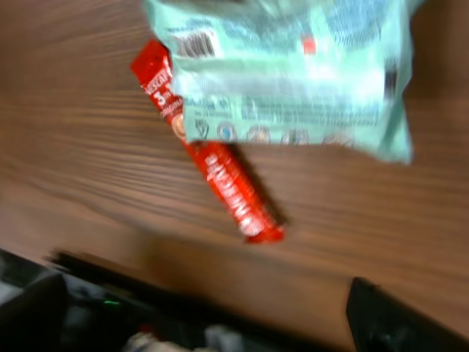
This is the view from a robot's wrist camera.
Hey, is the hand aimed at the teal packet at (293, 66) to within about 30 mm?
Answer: No.
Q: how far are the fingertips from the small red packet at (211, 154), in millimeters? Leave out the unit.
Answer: 126
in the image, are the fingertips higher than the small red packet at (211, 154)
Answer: No.
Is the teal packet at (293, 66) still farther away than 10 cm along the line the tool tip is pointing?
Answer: No.
